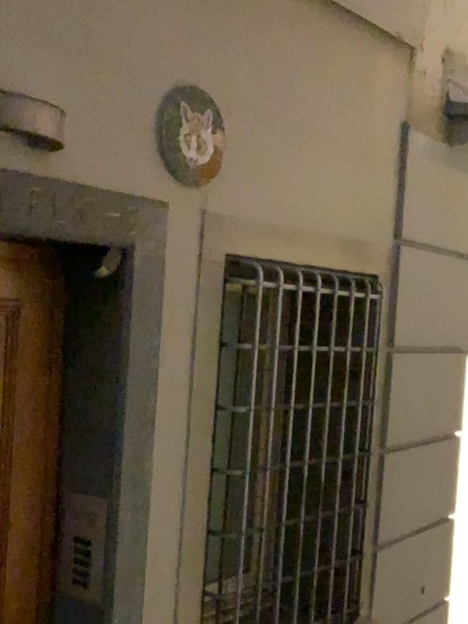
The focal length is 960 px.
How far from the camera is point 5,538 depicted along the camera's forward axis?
2.68m

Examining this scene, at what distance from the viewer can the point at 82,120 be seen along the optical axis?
252 cm

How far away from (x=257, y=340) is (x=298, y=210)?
0.52m

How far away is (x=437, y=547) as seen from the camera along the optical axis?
173 inches

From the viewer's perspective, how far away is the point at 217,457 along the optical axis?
117 inches

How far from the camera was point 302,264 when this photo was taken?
3331 millimetres

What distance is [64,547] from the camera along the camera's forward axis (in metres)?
2.72

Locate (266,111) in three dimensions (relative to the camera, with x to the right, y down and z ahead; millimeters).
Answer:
(107, -644, 3142)

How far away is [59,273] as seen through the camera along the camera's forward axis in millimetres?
2732

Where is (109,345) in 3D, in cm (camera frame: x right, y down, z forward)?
(-35, 9, 269)

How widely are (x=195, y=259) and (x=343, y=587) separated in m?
1.54

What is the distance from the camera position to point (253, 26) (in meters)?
3.06

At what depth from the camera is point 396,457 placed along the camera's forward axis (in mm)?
4031

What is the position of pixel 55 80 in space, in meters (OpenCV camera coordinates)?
(-0.44, -0.57, 2.44)

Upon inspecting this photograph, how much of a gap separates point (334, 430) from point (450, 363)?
3.57 ft
